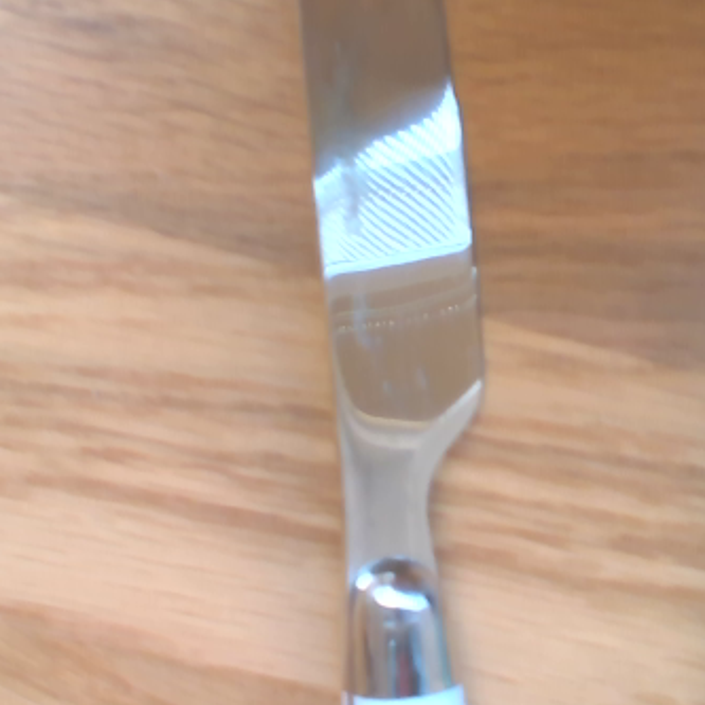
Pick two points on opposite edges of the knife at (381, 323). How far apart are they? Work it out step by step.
Actual span ≈ 1.7 cm
Edges: (328, 327), (476, 317)
Apparent span = √((476 − 328)² + (327 − 317)²) = 148 px
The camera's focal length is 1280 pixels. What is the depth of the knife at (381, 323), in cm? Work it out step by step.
Distance from the camera = focal length × actual span / apparent span = 1280 × 1.7 / 148 = 14.7 cm
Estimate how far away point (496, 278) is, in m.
0.145
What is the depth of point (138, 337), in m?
0.145
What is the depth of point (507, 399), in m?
0.145
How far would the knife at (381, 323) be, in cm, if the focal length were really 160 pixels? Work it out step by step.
Distance from the camera = focal length × actual span / apparent span = 160 × 1.7 / 148 = 1.8 cm
